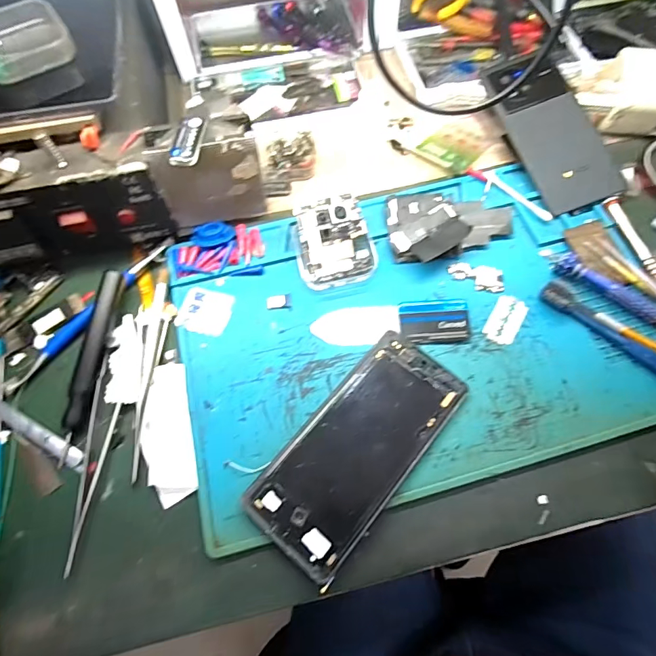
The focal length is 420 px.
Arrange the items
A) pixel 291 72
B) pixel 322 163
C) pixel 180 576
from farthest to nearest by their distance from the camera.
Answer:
pixel 291 72, pixel 322 163, pixel 180 576

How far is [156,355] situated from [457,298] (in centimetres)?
24.1

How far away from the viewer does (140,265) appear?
13.93 inches

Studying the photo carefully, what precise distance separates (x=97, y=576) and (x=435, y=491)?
224mm

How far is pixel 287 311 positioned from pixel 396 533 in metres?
0.179

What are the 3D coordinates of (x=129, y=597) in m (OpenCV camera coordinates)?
(-0.125, 0.169, 0.263)

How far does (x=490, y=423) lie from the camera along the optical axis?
30.0cm

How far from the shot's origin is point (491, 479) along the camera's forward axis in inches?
11.18

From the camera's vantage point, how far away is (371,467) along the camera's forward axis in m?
0.281

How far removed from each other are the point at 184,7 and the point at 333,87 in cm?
17.6

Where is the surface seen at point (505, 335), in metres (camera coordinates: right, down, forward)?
(0.138, 0.006, 0.326)

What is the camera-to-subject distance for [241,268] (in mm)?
354

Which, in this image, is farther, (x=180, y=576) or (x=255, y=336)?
(x=255, y=336)

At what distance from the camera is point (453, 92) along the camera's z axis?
1.347 ft

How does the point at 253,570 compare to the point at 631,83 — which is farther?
the point at 631,83

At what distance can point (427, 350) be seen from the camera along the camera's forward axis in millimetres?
320

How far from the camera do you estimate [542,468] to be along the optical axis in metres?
0.287

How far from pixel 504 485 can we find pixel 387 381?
0.103 metres

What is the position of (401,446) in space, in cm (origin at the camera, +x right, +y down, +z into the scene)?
(5.0, 8.1, 28.6)

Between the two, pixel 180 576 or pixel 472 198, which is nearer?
pixel 180 576

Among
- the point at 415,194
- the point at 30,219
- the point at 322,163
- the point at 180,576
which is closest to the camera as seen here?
the point at 180,576

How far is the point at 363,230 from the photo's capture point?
1.148 ft

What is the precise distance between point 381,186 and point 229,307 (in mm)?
189
